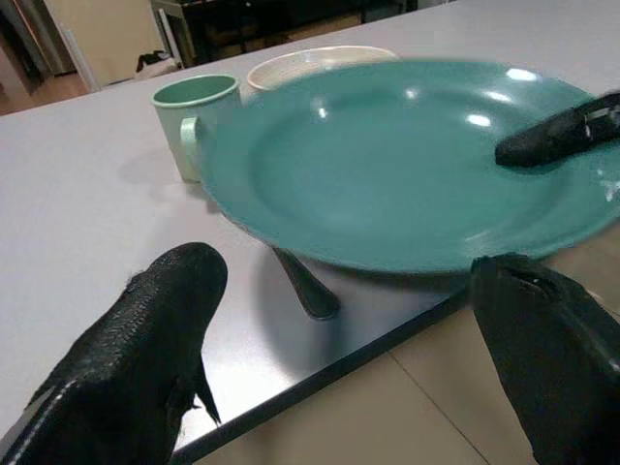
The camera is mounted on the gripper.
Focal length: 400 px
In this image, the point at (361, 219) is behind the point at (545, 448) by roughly 6.0 inches.
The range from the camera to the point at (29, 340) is 9.5 inches.
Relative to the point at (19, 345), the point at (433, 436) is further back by 22.4 inches.
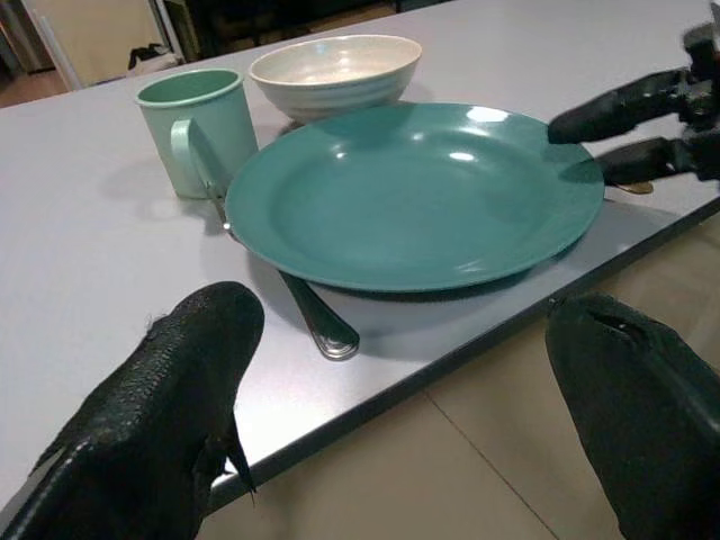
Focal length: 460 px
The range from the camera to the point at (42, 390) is 9.1 inches.
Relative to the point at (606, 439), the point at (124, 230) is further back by 10.2 inches.
